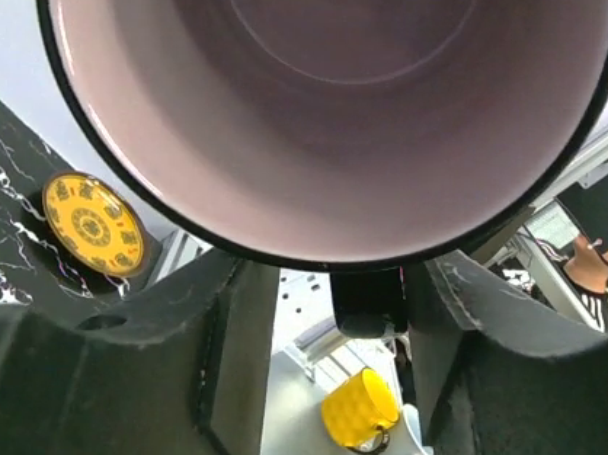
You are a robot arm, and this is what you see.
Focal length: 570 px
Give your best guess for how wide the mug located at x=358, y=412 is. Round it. Roughly 10 cm
